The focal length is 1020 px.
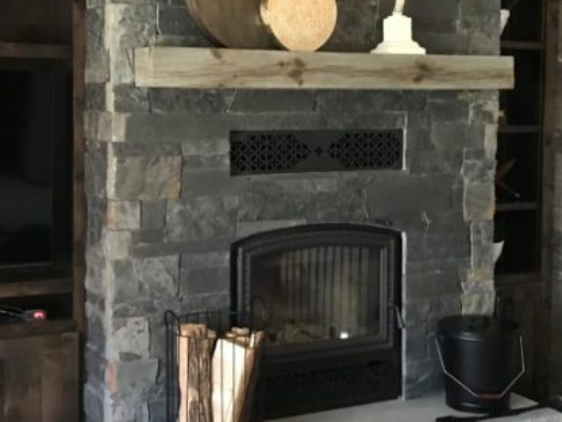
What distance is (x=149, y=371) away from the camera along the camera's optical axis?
353 centimetres

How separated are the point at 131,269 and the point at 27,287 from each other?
485 millimetres

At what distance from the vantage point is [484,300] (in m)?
4.14

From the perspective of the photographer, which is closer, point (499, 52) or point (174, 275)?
point (174, 275)

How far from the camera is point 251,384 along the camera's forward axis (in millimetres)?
3353

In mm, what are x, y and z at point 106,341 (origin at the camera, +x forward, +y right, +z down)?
(3515, -594, 441)

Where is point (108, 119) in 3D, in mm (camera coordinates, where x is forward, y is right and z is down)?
(3431, -578, -307)

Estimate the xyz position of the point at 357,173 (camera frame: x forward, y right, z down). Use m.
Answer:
(3.81, 0.28, -0.14)

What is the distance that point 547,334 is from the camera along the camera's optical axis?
481cm

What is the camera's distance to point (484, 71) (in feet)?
12.5

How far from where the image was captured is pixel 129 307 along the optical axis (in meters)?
3.48

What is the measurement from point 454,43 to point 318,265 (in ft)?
3.34

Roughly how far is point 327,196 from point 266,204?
9.7 inches

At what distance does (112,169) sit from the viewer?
342 centimetres

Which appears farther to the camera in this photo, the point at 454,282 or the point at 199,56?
the point at 454,282

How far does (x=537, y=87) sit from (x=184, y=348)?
7.63 feet

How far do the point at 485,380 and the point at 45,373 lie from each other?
1590mm

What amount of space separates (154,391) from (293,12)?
1.37 m

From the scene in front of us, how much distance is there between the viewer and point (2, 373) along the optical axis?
3640 mm

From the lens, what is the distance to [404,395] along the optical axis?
3968 millimetres
